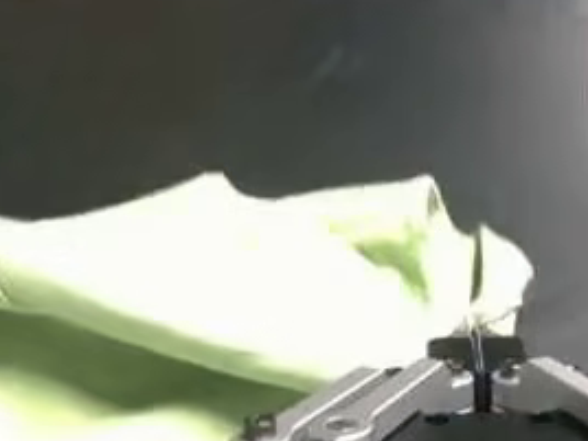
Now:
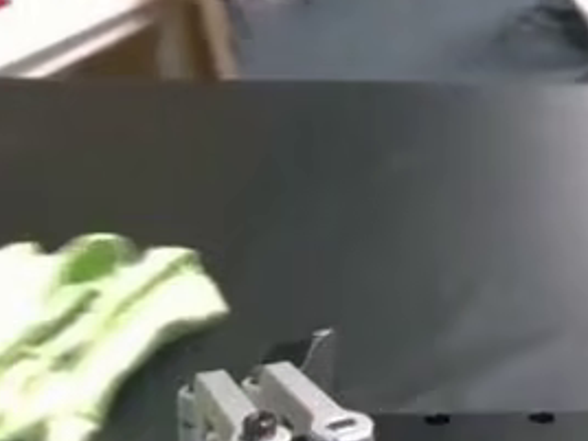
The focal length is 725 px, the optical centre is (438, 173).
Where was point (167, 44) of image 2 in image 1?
out of view
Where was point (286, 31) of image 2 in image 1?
out of view
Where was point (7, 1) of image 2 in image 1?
out of view
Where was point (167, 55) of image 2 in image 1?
out of view
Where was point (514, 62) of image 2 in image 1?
out of view
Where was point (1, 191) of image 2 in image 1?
out of view
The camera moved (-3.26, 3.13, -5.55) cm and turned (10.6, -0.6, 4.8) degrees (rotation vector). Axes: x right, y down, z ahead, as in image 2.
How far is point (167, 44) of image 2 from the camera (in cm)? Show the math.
Match in image 1: out of view, so can't triangulate
Estimated depth: about 129.2 cm
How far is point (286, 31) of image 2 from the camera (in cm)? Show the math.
Match in image 1: out of view, so can't triangulate
Estimated depth: about 384.3 cm
